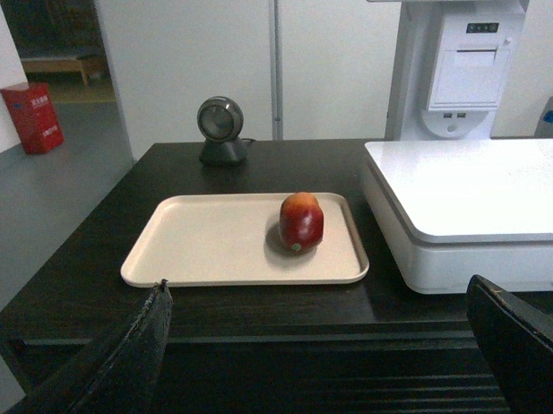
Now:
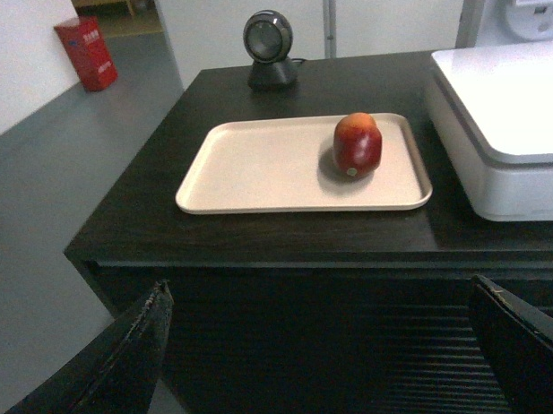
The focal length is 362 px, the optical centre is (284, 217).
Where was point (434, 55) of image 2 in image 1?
[366, 145]
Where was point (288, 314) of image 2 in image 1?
[232, 391]
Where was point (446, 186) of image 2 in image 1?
[381, 262]
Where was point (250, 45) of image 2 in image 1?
[203, 125]
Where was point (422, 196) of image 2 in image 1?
[360, 271]
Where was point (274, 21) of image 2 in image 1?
[227, 106]
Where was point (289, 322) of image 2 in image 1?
[234, 400]
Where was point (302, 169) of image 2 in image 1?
[249, 243]
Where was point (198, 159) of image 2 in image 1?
[146, 231]
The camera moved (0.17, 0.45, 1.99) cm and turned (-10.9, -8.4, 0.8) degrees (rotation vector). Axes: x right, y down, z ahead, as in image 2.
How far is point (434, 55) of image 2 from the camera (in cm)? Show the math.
In image 1: (366, 145)
Lens distortion: small
Without the rotation = (366, 145) rotated by (10.9, 8.4, -0.8) degrees = (430, 62)
Shift in y = 62 - 55 = 7 px, too small to triangulate
Depth ~ 49.8 cm
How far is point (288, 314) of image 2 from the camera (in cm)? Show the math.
In image 1: (232, 391)
Lens distortion: small
Without the rotation = (232, 391) rotated by (10.9, 8.4, -0.8) degrees = (289, 311)
Shift in y = 311 - 314 = -3 px, too small to triangulate
Depth ~ 42.4 cm
